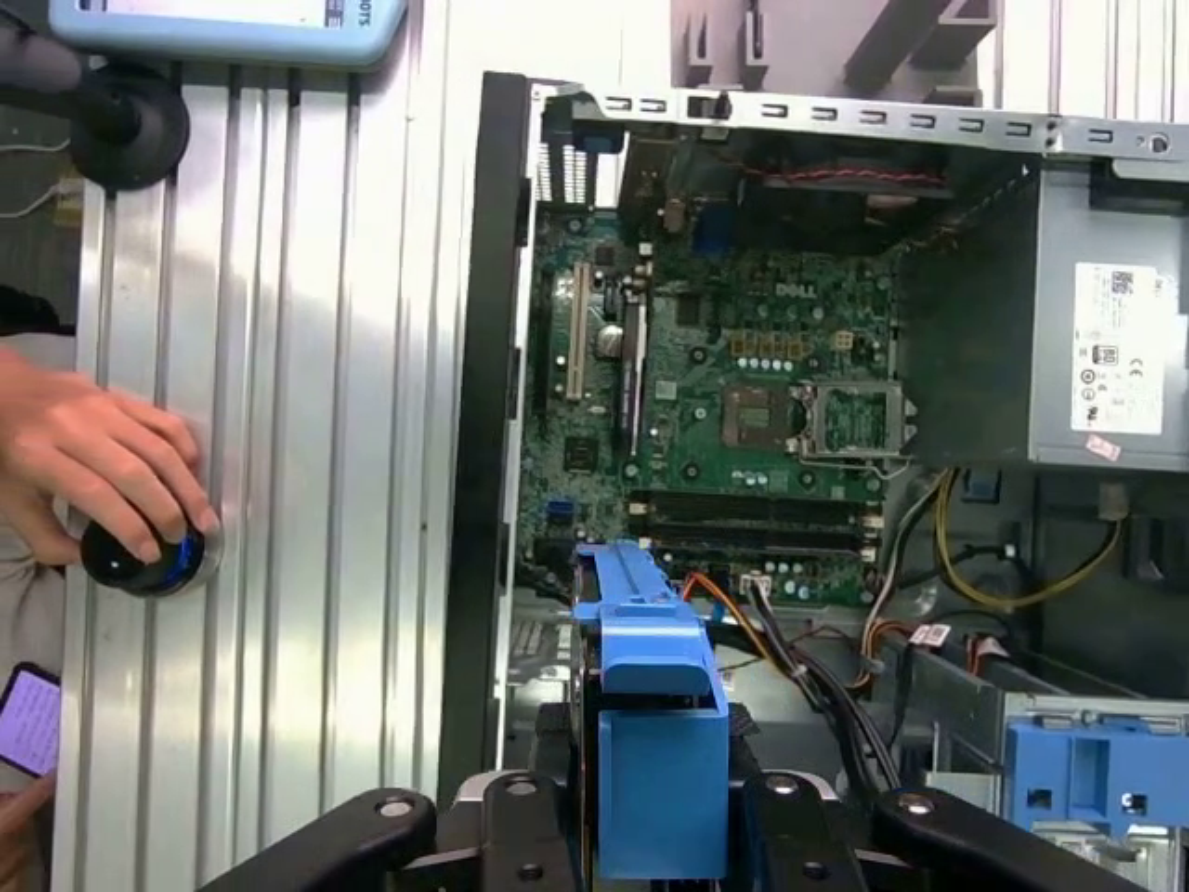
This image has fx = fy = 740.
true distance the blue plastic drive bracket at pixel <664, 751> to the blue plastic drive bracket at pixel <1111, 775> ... 309 mm.
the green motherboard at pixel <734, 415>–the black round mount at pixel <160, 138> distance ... 421 mm.
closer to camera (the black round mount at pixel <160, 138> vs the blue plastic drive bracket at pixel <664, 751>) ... The blue plastic drive bracket.
